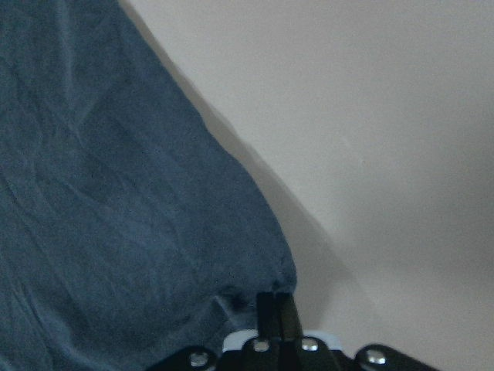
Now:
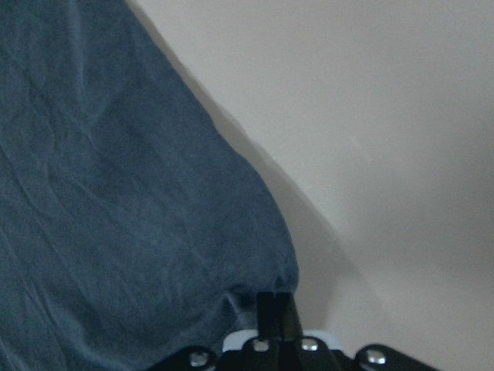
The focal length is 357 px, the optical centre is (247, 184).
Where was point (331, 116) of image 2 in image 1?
[323, 116]
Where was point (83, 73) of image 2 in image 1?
[73, 71]
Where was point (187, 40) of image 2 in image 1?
[178, 38]
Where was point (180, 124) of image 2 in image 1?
[170, 124]
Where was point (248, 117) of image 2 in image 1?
[240, 117]
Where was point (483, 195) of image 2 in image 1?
[476, 197]
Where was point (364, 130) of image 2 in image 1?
[357, 130]
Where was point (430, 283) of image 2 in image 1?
[422, 285]
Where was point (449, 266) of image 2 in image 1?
[442, 268]
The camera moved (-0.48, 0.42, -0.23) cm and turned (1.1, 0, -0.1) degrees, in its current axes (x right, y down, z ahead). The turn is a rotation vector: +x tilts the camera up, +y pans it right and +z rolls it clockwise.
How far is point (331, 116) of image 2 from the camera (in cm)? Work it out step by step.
Match in image 1: (323, 116)
Lens distortion: small
Corrected for the turn = (323, 116) rotated by (-1.1, 0, 0.1) degrees = (323, 123)
Shift in x = 323 - 331 = -8 px, too small to triangulate
Depth by eye: about 18.8 cm
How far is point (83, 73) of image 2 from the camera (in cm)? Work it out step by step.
Match in image 1: (73, 71)
Lens distortion: small
Corrected for the turn = (73, 71) rotated by (-1.1, 0, 0.1) degrees = (74, 78)
Shift in x = 74 - 83 = -9 px, too small to triangulate
Depth by eye: about 22.2 cm
